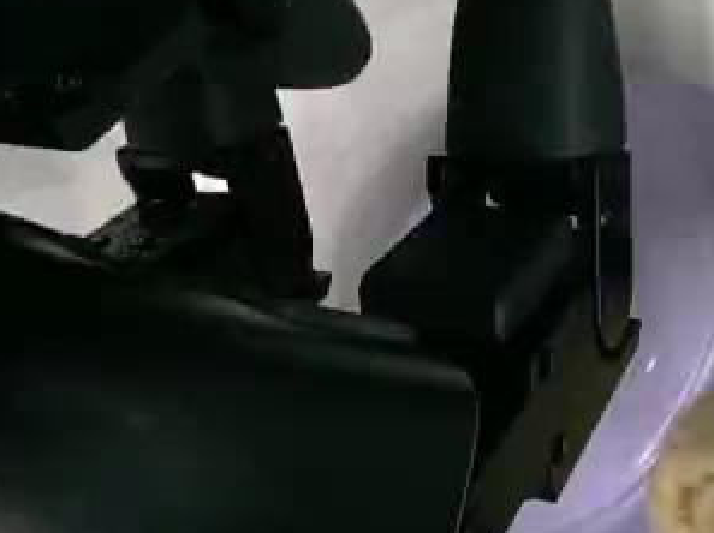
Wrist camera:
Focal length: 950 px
The distance between the lens and pixel (x=667, y=325) is 36.1 cm.
The distance from the camera to pixel (x=695, y=140) comes out to 32.9 cm.
The distance between the lens and pixel (x=347, y=258) is 29.6 cm.
From where the picture was taken, pixel (x=669, y=157) is about 33.4 cm away.
